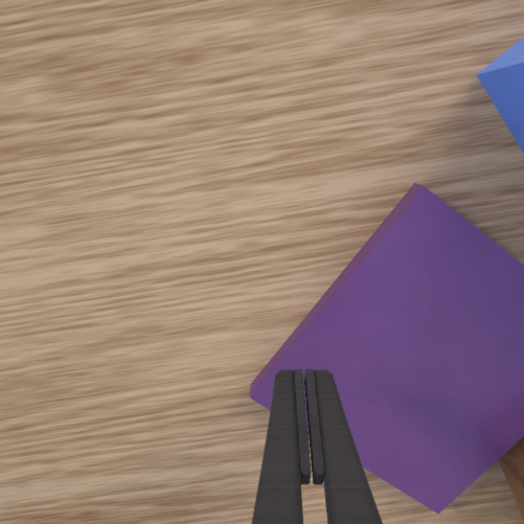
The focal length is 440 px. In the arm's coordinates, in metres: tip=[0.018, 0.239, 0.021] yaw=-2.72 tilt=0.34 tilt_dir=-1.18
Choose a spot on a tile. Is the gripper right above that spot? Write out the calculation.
Tile: at (439, 349)
Where the gripper would land: (294, 319)
Offset right in the picture ≈ 0.053 m
Offset up in the picture ≈ -0.009 m
Picture right, in the arm's axes = (cos(yaw), sin(yaw)) = (cos(-2.72), sin(-2.72)) = (-0.912, -0.409)
Picture up, in the arm's axes = (-sin(yaw), cos(yaw)) = (0.409, -0.912)
Move = offset right · picture right + offset up · picture up = 0.053 · (-0.912, -0.409) + (-0.009) · (0.409, -0.912) = (-0.052, -0.013) m
Target = tip + move = (0.018, 0.239) + (-0.052, -0.013) = (-0.034, 0.226) m
Length of the move = √((-0.052)² + (-0.013)²) = 0.054 m
Lined up (within 0.02 m)? 0.054 ≥ 0.02, so no
